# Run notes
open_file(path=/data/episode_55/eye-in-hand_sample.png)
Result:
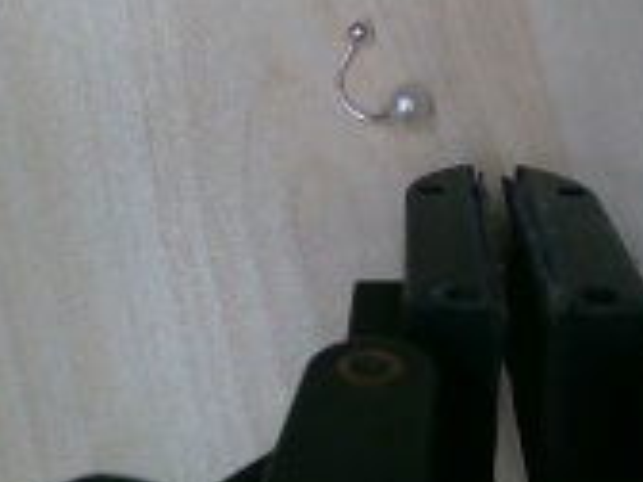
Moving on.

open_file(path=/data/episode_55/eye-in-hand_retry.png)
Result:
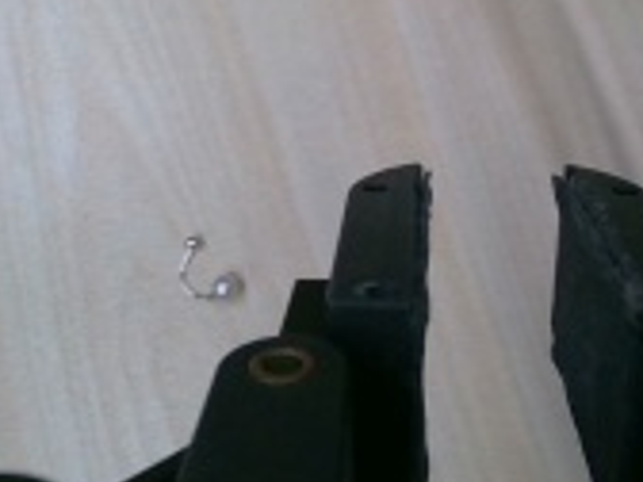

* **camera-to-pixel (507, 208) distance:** 17.5 cm.
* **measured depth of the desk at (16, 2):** 18.8 cm.
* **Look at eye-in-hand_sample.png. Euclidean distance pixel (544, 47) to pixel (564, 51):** 0.3 cm.
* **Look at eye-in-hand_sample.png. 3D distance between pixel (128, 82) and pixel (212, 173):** 1.7 cm.
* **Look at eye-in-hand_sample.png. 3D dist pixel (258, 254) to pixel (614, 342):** 6.0 cm.
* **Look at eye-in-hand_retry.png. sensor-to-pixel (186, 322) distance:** 18.1 cm.
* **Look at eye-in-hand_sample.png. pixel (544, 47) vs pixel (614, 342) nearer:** Pixel (614, 342).
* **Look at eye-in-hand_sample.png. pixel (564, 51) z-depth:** 10.9 cm.
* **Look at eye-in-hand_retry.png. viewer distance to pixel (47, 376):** 18.3 cm.
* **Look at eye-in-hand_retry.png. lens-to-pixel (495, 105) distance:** 17.7 cm.
